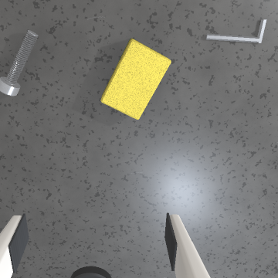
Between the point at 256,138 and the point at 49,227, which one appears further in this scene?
the point at 49,227

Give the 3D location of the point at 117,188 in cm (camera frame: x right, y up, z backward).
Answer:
(-3.9, -8.9, -51.5)

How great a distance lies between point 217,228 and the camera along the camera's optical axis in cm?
56.4

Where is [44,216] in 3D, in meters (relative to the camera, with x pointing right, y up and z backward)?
(-0.178, -0.146, -0.528)

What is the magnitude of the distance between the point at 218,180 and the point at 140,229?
0.174 m

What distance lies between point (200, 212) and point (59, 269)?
0.312 metres

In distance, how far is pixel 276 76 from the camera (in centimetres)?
45.6

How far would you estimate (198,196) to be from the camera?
20.98 inches

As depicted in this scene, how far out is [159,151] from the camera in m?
0.492

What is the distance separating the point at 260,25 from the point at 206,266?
46.4 cm

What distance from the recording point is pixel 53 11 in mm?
397

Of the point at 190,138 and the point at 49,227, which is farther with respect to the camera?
the point at 49,227

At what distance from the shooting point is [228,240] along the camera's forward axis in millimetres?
577

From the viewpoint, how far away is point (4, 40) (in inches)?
16.00

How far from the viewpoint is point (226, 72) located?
1.469 ft

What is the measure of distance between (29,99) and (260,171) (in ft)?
1.358

